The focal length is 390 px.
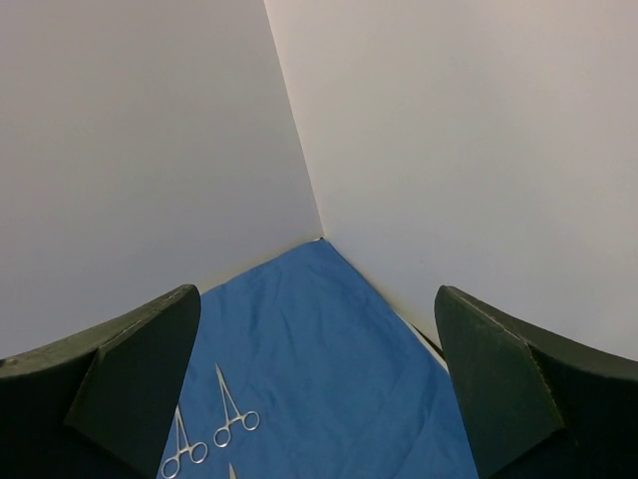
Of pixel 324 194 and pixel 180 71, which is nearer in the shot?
pixel 180 71

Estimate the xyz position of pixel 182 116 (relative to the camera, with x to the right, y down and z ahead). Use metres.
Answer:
(-0.240, -0.219, 0.700)

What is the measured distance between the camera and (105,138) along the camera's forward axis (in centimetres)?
66.3

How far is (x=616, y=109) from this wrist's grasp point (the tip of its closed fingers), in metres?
0.246

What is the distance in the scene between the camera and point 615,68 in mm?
244

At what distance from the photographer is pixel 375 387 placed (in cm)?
61.6

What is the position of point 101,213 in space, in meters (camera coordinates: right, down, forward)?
(-0.400, -0.047, 0.722)

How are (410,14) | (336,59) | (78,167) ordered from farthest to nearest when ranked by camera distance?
(78,167)
(336,59)
(410,14)

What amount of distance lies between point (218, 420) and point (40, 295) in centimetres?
43.3

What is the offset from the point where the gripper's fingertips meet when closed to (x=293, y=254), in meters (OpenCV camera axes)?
(-0.052, 0.020, 0.770)

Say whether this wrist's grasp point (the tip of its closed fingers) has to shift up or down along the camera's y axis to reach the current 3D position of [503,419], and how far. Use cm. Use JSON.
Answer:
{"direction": "down", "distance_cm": 2.4}

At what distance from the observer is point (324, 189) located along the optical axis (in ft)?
2.694

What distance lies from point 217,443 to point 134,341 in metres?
0.587

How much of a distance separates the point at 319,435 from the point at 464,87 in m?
0.498

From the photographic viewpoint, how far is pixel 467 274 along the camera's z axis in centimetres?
48.6

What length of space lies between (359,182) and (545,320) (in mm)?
355

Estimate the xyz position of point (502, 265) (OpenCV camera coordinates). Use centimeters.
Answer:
(19.8, 2.9, 41.5)

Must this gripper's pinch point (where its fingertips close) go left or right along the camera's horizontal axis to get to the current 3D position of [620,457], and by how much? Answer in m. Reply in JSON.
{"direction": "right", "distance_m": 0.049}

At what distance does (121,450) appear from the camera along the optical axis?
0.092 meters

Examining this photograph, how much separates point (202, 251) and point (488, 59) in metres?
0.680

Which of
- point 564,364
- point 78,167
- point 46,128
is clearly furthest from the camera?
point 78,167

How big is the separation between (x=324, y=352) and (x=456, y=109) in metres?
0.464

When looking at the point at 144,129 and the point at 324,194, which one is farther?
the point at 324,194

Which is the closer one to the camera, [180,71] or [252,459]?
[252,459]

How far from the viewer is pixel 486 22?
0.314m

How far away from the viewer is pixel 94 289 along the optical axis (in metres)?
0.788

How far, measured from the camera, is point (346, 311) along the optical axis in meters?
0.750
